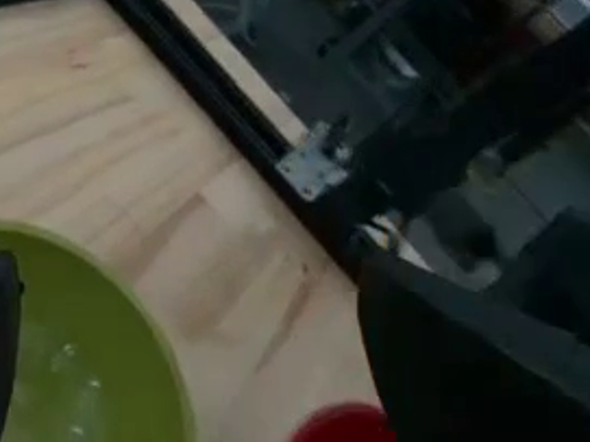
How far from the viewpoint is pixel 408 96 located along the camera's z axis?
12.616 feet

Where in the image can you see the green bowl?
(72, 390)

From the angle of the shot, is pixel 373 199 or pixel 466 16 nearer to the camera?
pixel 373 199

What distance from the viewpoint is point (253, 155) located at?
0.79 metres

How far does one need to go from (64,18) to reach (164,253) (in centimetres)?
28.3

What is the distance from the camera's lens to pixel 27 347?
1.315 ft

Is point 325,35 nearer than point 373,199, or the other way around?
point 373,199

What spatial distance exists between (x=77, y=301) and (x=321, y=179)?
0.47m

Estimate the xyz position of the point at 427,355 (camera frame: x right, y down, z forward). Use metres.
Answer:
(0.016, 0.017, 0.094)

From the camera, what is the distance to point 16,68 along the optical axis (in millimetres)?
577

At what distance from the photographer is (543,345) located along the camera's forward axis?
8.4 centimetres

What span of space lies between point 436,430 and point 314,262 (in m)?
0.67

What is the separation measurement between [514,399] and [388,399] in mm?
28

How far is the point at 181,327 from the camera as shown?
551 millimetres

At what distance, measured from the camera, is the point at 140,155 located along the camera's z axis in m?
0.64

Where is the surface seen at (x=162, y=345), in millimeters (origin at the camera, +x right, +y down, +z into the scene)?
(-77, 72, 408)

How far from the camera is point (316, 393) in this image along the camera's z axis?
24.97 inches

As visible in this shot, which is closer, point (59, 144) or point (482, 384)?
point (482, 384)
